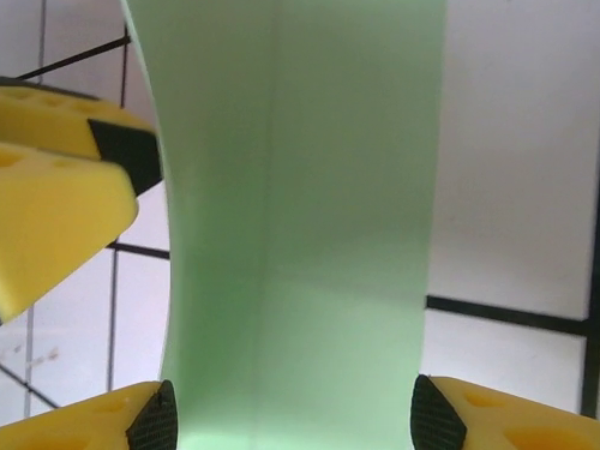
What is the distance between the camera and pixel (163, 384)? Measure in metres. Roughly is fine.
~0.09 m

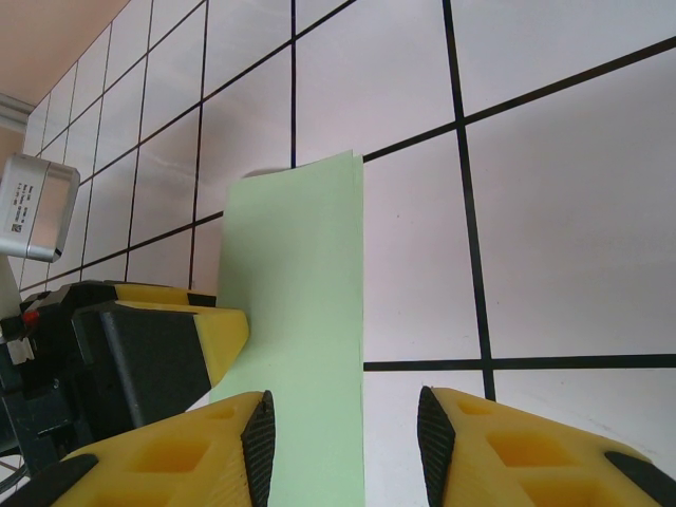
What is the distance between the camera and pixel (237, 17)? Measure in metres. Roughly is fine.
~0.31 m

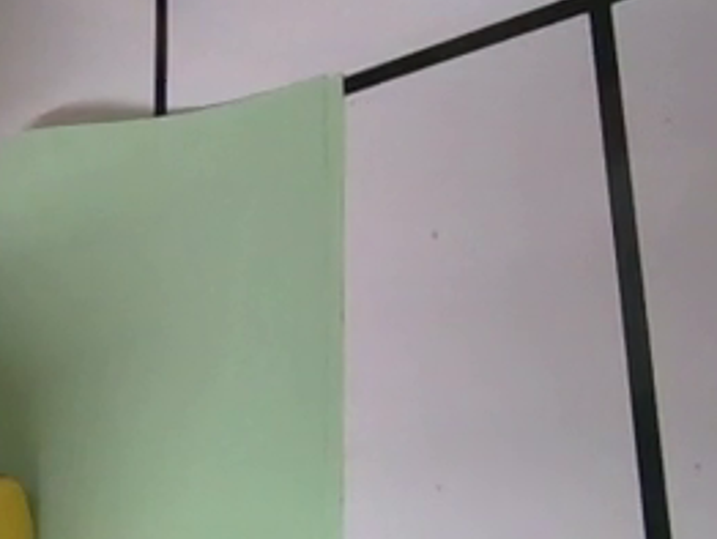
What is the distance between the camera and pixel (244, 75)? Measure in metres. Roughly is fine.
~0.23 m

